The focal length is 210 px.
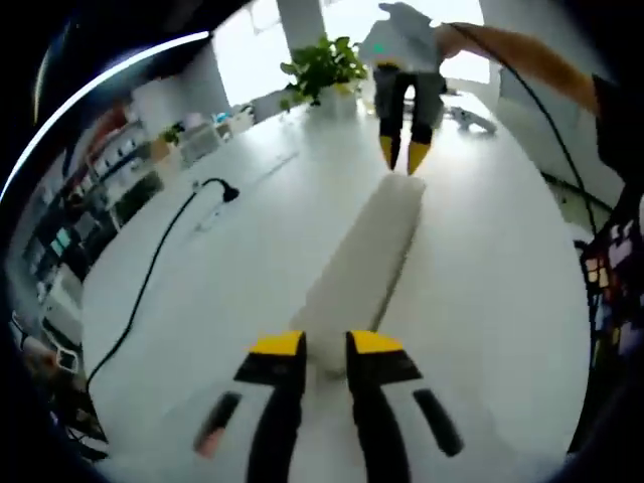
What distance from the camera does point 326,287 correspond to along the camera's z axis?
16.7cm

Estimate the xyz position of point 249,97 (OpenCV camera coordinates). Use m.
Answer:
(-1.371, -2.446, 2.853)

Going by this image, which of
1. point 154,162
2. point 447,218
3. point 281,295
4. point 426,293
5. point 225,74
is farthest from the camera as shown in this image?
point 225,74

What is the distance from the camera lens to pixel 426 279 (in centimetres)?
18.0

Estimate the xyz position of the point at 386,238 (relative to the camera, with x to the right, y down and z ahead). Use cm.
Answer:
(5.4, 0.0, 19.1)

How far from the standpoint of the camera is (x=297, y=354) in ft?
0.281

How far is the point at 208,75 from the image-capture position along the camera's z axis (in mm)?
2715

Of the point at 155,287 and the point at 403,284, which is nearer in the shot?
the point at 403,284

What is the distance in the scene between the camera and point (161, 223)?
407mm

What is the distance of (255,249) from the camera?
261 mm

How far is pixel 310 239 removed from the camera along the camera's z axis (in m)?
0.250

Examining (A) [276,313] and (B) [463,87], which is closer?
(A) [276,313]

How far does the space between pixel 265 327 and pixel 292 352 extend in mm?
106

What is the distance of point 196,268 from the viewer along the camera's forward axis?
25.9 cm

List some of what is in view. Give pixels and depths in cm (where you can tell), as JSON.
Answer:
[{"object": "white power strip", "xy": [209, 218], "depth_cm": 34.8}, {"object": "large white table", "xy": [221, 302], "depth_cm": 20.9}, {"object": "black cable", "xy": [151, 272]}, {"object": "plug", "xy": [229, 193], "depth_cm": 36.6}, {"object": "potted green plant", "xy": [324, 68], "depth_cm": 63.2}]

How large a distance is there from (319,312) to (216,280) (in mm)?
157

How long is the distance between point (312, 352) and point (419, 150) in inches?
8.85

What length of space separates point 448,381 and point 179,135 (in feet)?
10.111
